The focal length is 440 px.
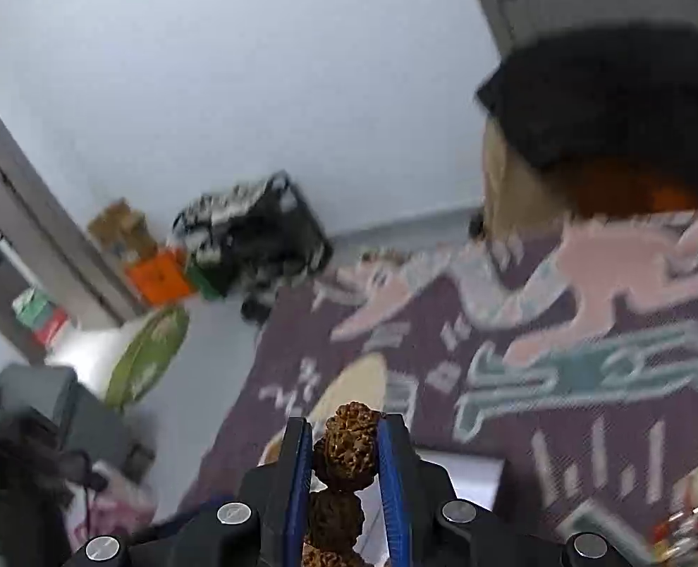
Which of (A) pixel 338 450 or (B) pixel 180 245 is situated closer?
(A) pixel 338 450

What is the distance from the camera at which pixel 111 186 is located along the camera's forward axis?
87.51 inches

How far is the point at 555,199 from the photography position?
1.855 ft

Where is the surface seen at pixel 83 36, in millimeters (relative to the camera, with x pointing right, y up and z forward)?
(-1274, 1244, 1578)

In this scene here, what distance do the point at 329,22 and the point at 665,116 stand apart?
1.309 m

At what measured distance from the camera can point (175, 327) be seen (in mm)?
2300

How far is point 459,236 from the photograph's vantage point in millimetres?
1836

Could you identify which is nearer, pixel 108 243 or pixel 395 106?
pixel 395 106

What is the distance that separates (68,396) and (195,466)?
0.536 meters

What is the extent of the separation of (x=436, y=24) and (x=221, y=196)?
118.0 centimetres

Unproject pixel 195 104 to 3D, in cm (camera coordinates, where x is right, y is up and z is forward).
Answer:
(-68.4, 82.4, 176.6)

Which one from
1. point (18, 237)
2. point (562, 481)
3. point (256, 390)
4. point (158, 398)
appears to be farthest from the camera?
point (18, 237)

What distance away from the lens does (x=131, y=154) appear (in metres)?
2.039

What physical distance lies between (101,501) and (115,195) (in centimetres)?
175.7

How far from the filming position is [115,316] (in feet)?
8.874

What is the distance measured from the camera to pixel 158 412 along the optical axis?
1.782 meters

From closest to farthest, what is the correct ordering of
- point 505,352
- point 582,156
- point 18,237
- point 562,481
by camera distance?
point 562,481, point 505,352, point 582,156, point 18,237

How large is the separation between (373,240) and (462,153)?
604mm

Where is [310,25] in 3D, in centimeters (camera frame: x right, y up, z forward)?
(-14.0, 98.1, 143.6)

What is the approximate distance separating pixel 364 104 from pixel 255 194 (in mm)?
605

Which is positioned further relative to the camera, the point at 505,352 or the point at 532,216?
the point at 532,216

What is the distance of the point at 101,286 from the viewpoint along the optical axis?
8.310 feet

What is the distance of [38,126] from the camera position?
78.87 inches
